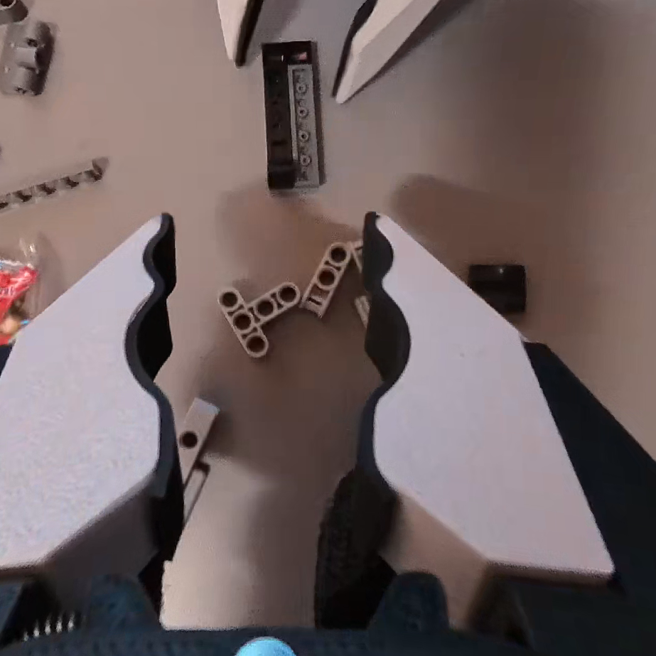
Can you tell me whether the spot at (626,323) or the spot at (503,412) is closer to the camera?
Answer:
the spot at (503,412)
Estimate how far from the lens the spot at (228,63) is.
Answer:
0.18 m
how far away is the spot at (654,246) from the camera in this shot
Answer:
0.19 m
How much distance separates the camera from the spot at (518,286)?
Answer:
0.18 m
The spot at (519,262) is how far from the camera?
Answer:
0.19 m
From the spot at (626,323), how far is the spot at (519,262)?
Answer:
0.04 m
